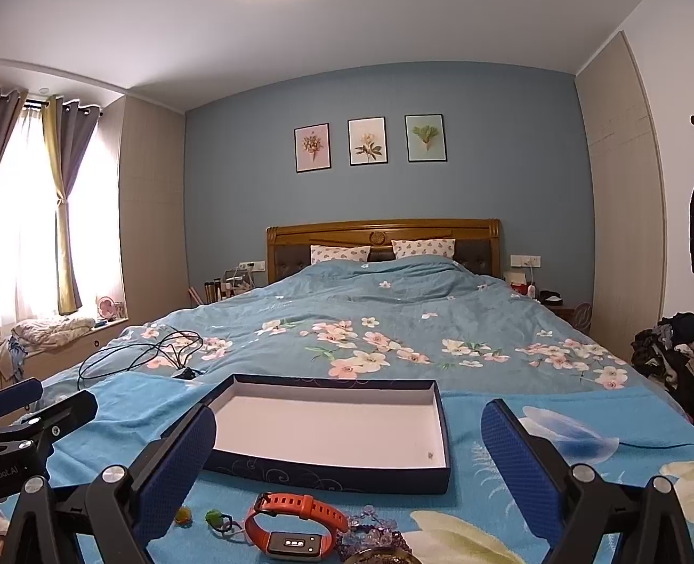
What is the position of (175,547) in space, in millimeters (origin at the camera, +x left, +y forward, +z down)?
(138, 167, 204)

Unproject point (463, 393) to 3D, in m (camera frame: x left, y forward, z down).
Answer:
(-0.160, 0.408, 0.150)

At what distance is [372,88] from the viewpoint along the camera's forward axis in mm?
2338

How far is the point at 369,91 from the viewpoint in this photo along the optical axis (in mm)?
2347

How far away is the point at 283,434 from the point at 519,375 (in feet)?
1.785

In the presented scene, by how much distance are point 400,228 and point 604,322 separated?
174.4cm

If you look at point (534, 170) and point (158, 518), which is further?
point (534, 170)

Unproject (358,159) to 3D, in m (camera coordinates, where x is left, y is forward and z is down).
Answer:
(-0.093, 2.442, -0.960)

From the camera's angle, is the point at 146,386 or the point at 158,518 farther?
the point at 146,386

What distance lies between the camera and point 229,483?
0.846 feet

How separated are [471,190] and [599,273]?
1223 millimetres

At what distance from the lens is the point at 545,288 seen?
2.226 m

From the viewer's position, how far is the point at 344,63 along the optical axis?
2275mm

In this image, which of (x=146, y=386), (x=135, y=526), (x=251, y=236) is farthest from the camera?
(x=251, y=236)

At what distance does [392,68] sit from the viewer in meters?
2.276

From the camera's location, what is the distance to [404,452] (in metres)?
0.306

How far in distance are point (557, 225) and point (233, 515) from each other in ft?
8.762

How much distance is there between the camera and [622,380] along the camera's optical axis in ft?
1.730

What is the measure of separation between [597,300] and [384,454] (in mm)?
2596

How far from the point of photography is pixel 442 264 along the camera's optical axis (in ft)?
6.652

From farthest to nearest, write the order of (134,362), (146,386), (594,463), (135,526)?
(134,362) > (146,386) > (594,463) > (135,526)

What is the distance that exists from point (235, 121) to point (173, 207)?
97.7 cm

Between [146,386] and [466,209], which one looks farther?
[466,209]
